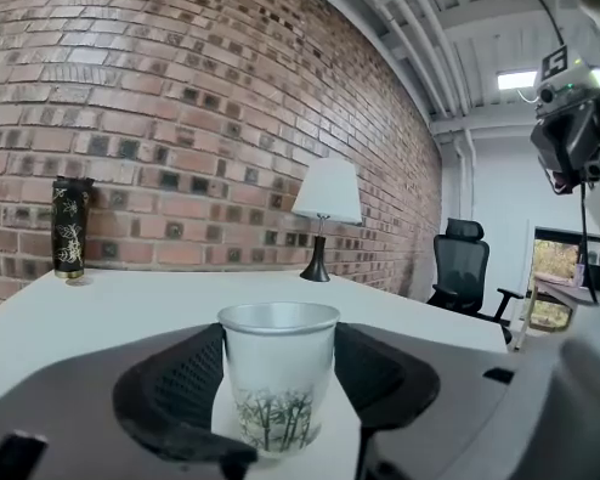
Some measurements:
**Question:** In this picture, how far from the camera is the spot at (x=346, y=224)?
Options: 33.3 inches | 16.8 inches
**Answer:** 33.3 inches

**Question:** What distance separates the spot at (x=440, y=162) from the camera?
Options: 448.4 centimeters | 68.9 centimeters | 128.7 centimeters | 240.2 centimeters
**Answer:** 240.2 centimeters

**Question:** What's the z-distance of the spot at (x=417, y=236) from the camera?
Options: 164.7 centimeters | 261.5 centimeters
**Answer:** 164.7 centimeters

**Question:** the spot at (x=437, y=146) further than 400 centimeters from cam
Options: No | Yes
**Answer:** No

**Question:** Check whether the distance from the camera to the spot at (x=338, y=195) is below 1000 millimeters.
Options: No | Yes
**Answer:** Yes

